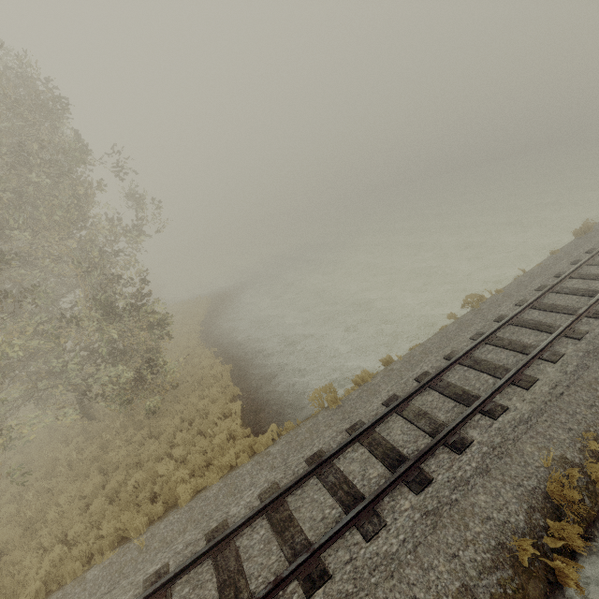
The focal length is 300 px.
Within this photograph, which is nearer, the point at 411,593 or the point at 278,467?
the point at 411,593

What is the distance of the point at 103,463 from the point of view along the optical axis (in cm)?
1099

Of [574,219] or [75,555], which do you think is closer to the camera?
[75,555]

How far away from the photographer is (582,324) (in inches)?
374

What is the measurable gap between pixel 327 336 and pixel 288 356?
2.36m

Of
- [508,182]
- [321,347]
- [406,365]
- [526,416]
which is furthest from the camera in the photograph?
[508,182]

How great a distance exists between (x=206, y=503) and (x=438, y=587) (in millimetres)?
5632

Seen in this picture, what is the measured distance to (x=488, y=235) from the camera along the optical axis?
23922 millimetres

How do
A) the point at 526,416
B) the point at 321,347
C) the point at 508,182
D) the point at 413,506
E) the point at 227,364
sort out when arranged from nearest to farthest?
the point at 413,506 → the point at 526,416 → the point at 321,347 → the point at 227,364 → the point at 508,182

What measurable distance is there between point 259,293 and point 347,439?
20206 mm

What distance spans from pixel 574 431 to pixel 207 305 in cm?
2603

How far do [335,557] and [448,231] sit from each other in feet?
93.8

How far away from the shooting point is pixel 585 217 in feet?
69.1

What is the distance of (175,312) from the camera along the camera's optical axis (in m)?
28.4

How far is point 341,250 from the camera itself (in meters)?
33.1

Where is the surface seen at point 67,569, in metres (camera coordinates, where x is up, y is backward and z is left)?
(-6.87, -7.62, 5.90)

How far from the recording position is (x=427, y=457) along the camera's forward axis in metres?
6.95

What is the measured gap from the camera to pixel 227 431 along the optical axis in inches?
427

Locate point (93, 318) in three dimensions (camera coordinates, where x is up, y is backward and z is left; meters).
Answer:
(-0.69, -10.84, 7.47)

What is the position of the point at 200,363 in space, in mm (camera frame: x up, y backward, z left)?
(-3622, -16922, 5579)

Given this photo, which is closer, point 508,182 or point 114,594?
point 114,594
